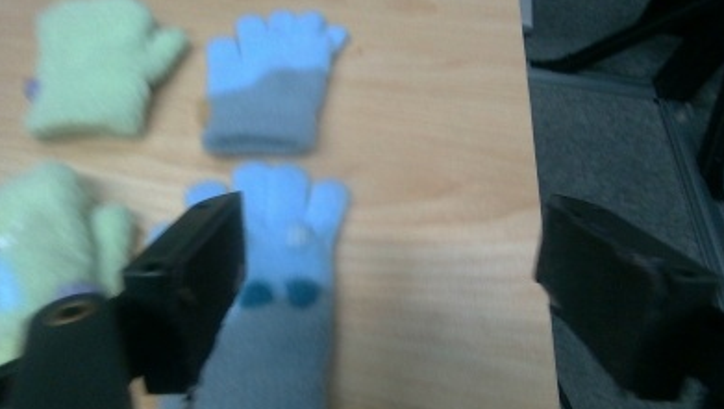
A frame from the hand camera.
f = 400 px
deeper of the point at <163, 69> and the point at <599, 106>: point at <599, 106>
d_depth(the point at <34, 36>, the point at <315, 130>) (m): 0.058
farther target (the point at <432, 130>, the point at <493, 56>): point at <493, 56>
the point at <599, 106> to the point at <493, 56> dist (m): 1.032
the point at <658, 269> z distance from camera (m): 0.063
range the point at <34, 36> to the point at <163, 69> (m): 0.115
